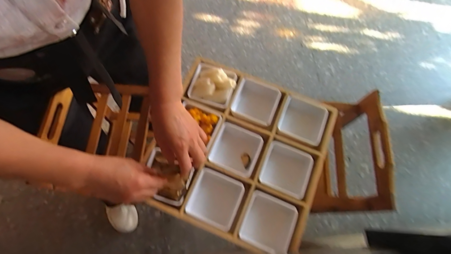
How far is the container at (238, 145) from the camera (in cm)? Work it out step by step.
Edge pixels: (215, 138), (257, 158)
Real size ≈ 9.9 cm
Size in the image = √((257 − 215)² + (158 − 138)²) = 47 px
Focal length ≈ 250 px
Distance from the camera = focal length × real size ÷ size in the image = 250 × 9.9 ÷ 47 = 52.7 cm
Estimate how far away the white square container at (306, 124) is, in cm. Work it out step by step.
Edge pixels: (281, 113), (324, 128)
Real size ≈ 10.1 cm
Size in the image = √((324 − 281)² + (128 − 113)²) = 46 px
Distance from the camera = focal length × real size ÷ size in the image = 250 × 10.1 ÷ 46 = 54.9 cm
